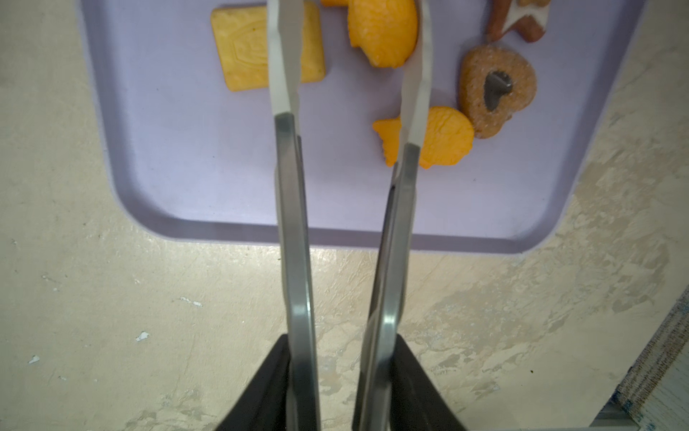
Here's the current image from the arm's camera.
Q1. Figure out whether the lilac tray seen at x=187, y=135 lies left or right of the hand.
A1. Left.

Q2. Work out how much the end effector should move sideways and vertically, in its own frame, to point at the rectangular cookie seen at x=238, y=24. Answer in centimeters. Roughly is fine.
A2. 6cm left, 11cm up.

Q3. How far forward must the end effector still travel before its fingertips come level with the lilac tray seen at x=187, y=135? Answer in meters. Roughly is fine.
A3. ~0.09m.

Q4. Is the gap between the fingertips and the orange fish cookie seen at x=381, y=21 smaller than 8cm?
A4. No.

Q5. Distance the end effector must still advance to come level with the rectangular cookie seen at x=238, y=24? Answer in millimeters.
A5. ~95mm.

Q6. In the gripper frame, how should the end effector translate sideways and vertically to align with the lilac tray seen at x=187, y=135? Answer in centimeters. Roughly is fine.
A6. 10cm left, 6cm up.

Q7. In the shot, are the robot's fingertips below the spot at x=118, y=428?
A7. No.

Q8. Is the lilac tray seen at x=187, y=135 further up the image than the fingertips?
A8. Yes.

